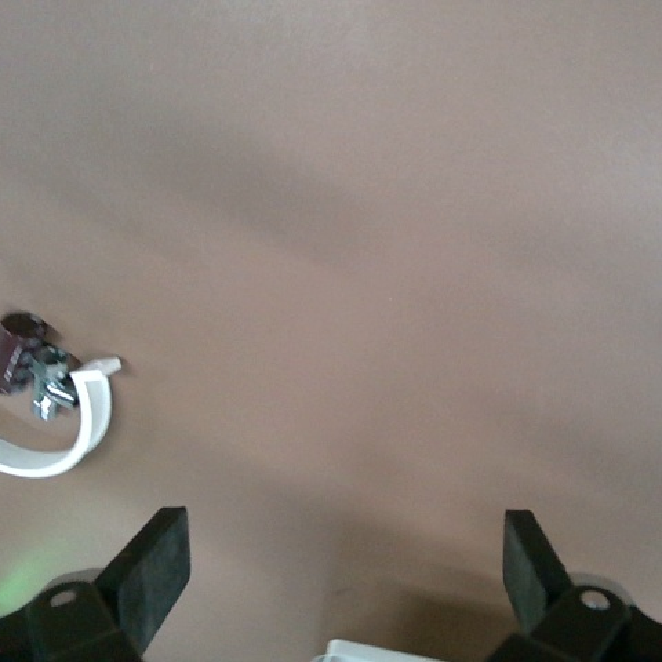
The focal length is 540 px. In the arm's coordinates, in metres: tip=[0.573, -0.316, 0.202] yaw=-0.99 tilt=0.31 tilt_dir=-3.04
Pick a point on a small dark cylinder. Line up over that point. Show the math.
Small dark cylinder: at (15, 350)
Spot straight below the gripper: (409, 319)
Error right in the image ≈ -0.287 m
Error up in the image ≈ -0.028 m
Image right, in the arm's axes = (cos(yaw), sin(yaw)) = (cos(-0.99), sin(-0.99)) = (0.549, -0.836)
Image up, in the arm's axes = (-sin(yaw), cos(yaw)) = (0.836, 0.549)
Move = error right × image right + error up × image up = -0.287 × (0.549, -0.836) + (-0.028) × (0.836, 0.549) = (-0.181, 0.225) m
Target = tip + move = (0.573, -0.316) + (-0.181, 0.225) = (0.392, -0.091) m
Distance to move = √((-0.181)² + 0.225²) = 0.289 m
Lined up to begin with (within 0.02 m)? 0.289 ≥ 0.02, so no
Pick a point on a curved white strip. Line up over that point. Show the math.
Curved white strip: at (37, 464)
Spot straight below the gripper: (409, 319)
Error right in the image ≈ -0.314 m
Error up in the image ≈ -0.139 m
Image right, in the arm's axes = (cos(yaw), sin(yaw)) = (cos(-0.99), sin(-0.99)) = (0.549, -0.836)
Image up, in the arm's axes = (-sin(yaw), cos(yaw)) = (0.836, 0.549)
Move = error right × image right + error up × image up = -0.314 × (0.549, -0.836) + (-0.139) × (0.836, 0.549) = (-0.289, 0.186) m
Target = tip + move = (0.573, -0.316) + (-0.289, 0.186) = (0.284, -0.130) m
Distance to move = √((-0.289)² + 0.186²) = 0.344 m
Lined up to begin with (within 0.02 m)? 0.344 ≥ 0.02, so no
